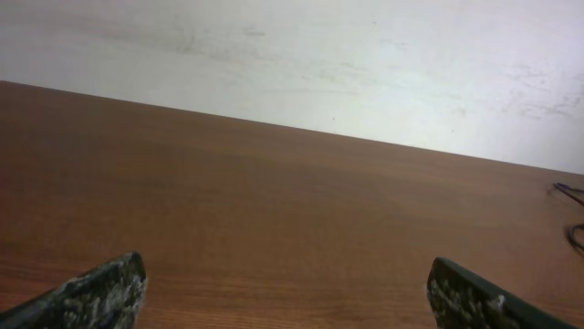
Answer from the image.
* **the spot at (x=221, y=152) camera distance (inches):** 19.3
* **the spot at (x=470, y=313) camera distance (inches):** 3.0
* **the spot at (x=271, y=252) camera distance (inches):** 12.8
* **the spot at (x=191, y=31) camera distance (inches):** 21.1
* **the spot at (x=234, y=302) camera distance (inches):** 10.5
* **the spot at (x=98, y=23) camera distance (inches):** 20.6
